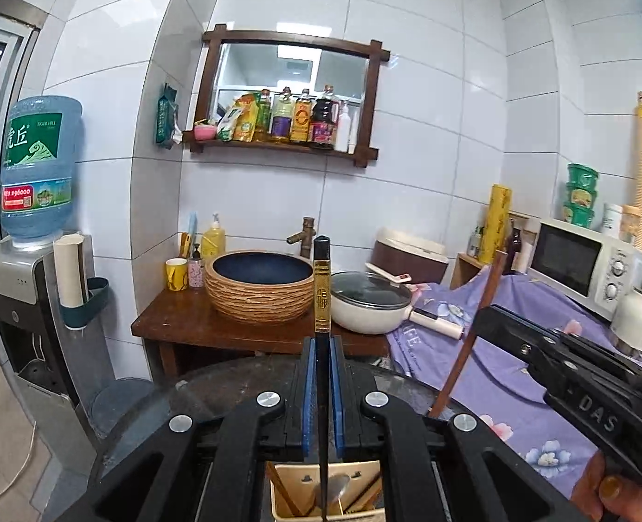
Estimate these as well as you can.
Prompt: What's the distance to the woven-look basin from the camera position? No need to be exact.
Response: 759mm

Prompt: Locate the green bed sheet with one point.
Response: not in view

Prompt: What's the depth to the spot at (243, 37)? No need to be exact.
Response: 864mm

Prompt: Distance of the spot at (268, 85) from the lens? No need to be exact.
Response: 988mm

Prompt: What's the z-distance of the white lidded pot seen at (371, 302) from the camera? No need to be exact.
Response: 807mm

